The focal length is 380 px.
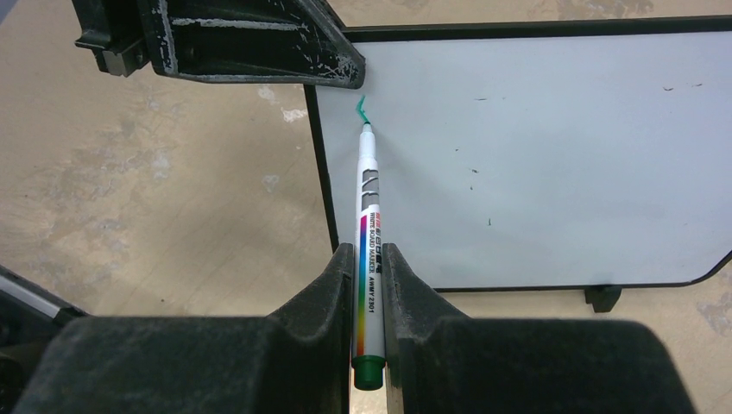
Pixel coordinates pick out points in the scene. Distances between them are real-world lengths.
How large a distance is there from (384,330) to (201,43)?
0.450ft

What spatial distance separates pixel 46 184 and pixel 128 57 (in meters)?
0.309

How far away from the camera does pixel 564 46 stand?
168mm

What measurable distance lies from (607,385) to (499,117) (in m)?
0.184

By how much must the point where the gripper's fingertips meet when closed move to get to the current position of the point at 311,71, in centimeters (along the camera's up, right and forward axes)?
(7.9, -2.6, 1.8)

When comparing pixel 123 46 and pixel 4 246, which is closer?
pixel 123 46

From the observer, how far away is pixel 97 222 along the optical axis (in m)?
0.348

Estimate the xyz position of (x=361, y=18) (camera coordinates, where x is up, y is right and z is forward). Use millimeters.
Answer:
(200, -12, 383)

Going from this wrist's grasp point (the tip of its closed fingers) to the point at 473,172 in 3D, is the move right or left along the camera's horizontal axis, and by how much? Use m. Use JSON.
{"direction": "right", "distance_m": 0.062}

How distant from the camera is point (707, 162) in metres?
0.215

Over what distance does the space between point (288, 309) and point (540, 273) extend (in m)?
0.262

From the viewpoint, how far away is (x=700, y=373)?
0.319 meters

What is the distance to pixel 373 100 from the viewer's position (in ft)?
0.629

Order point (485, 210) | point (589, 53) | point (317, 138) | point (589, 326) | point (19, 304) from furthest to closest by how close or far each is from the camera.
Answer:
point (19, 304), point (485, 210), point (317, 138), point (589, 53), point (589, 326)

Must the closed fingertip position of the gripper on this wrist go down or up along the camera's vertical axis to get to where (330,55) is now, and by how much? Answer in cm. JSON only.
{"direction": "up", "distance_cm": 8.4}

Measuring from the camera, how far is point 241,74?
0.536 ft

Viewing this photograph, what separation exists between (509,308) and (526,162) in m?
0.163

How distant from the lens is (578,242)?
26.8cm

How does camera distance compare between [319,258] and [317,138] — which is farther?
[319,258]

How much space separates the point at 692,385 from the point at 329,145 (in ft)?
1.204

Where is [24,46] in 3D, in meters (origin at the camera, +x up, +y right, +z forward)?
(0.172, -0.358, 0.382)

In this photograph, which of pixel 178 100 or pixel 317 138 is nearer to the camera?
pixel 317 138

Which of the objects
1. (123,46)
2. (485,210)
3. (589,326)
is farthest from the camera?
(485,210)

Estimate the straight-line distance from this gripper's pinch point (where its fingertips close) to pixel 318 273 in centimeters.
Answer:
19.8

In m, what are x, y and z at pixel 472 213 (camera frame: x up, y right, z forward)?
(0.000, 0.066, 0.250)

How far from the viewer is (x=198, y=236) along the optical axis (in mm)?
345

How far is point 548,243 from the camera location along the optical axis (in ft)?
0.883
